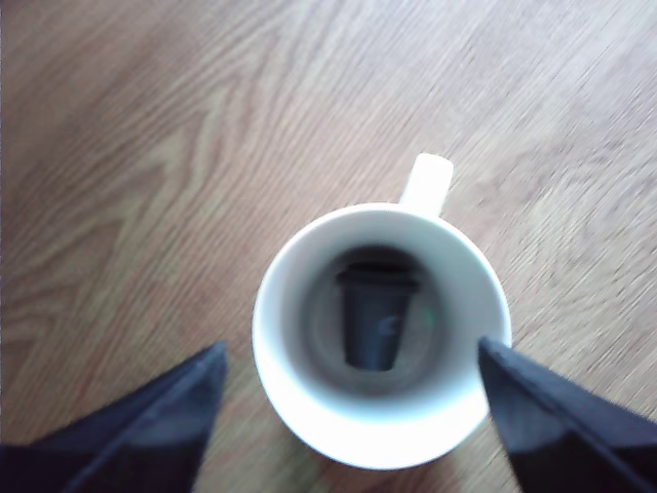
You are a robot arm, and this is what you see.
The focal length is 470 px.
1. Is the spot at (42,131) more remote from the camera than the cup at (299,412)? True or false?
true
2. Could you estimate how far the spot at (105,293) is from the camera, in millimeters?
roughly 236 millimeters
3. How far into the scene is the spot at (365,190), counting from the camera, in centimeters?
roughly 23.7 centimeters
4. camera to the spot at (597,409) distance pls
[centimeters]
roughly 8.8 centimeters
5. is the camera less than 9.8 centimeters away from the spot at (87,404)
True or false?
false
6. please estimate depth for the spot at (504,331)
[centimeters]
roughly 14.7 centimeters
